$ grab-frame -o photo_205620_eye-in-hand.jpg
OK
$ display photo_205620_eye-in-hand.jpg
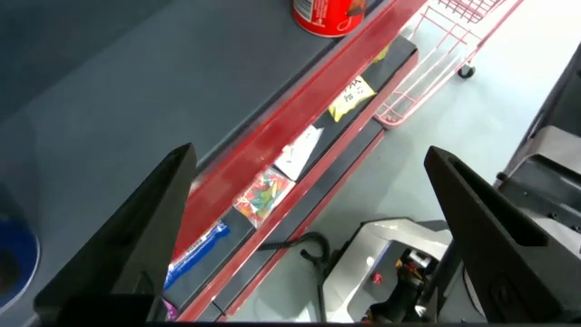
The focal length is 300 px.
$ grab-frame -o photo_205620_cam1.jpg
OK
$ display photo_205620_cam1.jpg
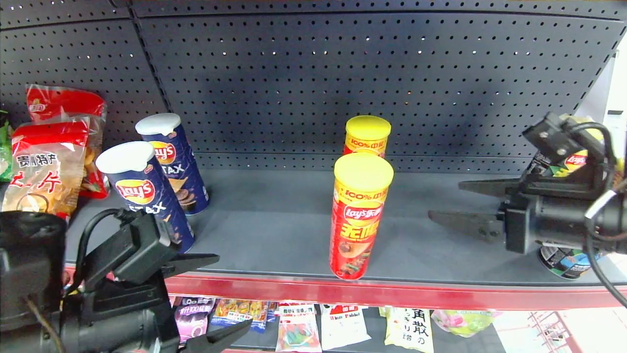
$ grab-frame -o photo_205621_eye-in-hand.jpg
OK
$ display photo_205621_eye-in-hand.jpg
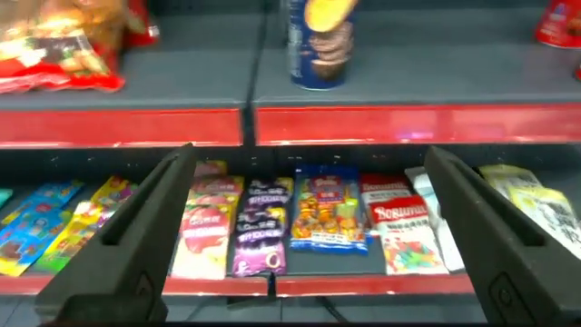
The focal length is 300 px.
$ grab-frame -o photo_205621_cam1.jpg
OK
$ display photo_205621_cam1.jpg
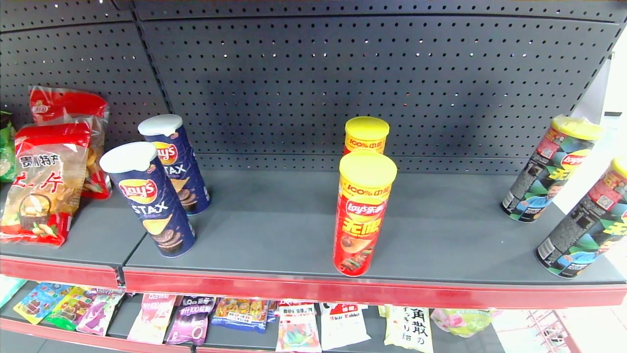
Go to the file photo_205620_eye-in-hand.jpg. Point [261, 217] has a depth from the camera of 62 cm.
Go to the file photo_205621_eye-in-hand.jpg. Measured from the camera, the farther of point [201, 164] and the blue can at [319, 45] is point [201, 164].
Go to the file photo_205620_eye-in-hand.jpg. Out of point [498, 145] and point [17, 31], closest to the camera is point [17, 31].
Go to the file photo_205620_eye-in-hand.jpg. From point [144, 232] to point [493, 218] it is 10 cm.
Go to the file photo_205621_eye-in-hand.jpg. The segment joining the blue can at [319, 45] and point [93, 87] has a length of 27 cm.
